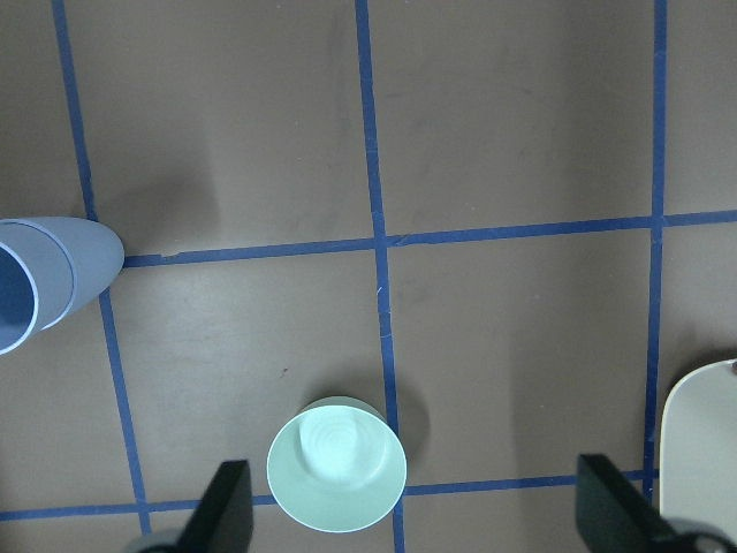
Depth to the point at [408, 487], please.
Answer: roughly 50.4 centimeters
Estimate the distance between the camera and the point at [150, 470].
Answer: roughly 50.3 centimeters
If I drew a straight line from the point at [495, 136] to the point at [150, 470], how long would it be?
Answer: roughly 43.8 centimeters
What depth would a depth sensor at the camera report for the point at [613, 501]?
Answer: roughly 12.3 centimeters
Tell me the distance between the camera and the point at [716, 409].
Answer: roughly 47.8 centimeters
